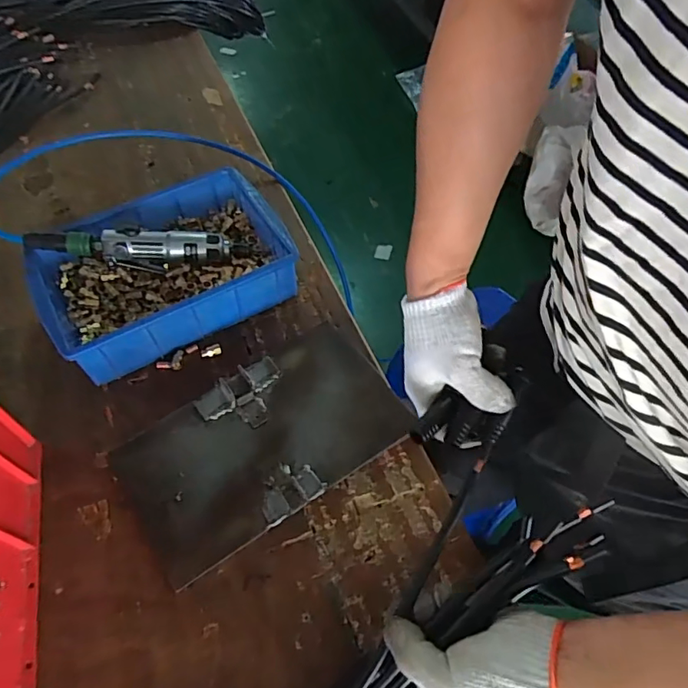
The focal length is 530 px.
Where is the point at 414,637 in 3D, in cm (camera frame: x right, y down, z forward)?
(5.1, 21.4, 38.6)

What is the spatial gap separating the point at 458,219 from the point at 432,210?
23 millimetres

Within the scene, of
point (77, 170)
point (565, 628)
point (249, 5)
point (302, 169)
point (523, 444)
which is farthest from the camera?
point (302, 169)

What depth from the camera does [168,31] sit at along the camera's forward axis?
107.1 cm

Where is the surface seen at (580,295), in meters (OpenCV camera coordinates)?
(0.162, -0.033, 0.362)

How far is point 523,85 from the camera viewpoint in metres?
0.395

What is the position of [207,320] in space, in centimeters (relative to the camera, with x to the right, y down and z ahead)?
(-16.7, -2.9, 64.6)

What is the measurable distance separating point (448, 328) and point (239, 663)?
1.152ft

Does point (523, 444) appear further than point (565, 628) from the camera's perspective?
Yes

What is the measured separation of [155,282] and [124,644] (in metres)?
0.407

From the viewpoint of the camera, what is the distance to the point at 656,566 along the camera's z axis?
45.2 cm

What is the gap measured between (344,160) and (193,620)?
1.802m

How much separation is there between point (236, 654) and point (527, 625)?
265 mm

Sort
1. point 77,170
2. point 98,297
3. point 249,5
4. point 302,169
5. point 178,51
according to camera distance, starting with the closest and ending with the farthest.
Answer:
point 98,297, point 77,170, point 178,51, point 249,5, point 302,169

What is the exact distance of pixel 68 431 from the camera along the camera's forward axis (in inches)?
23.55

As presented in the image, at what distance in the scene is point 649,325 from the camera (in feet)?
0.979

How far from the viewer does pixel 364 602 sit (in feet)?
1.637

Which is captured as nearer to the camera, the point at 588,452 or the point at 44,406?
the point at 588,452

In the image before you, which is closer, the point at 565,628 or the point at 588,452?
the point at 565,628

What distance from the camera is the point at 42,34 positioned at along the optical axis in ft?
3.300

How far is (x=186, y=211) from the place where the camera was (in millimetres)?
727

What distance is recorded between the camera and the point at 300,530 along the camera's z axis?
536mm

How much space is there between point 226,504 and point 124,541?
10.6 cm
